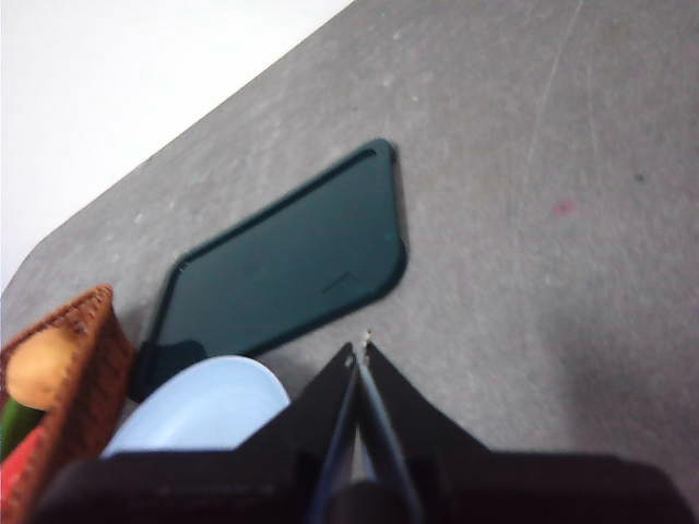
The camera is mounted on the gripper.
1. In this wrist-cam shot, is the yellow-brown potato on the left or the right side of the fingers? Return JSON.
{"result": "left"}
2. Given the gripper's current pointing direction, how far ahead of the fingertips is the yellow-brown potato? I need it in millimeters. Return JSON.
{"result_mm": 239}
